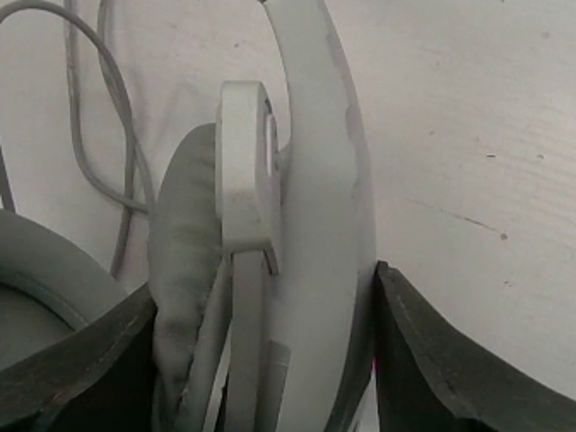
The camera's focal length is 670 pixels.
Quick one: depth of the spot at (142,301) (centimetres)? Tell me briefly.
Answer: The camera sees the spot at (142,301) at a depth of 11.6 cm.
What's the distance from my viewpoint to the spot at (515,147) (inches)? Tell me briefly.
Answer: The estimated depth of the spot at (515,147) from the camera is 10.5 in.
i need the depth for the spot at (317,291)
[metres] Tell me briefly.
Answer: The camera is separated from the spot at (317,291) by 0.116 m.
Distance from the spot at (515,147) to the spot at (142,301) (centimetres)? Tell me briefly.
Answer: Measured in 3D, the distance from the spot at (142,301) to the spot at (515,147) is 19.5 cm.
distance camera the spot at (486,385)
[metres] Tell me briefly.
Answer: The estimated depth of the spot at (486,385) from the camera is 0.081 m.
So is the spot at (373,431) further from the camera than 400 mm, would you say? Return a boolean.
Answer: false
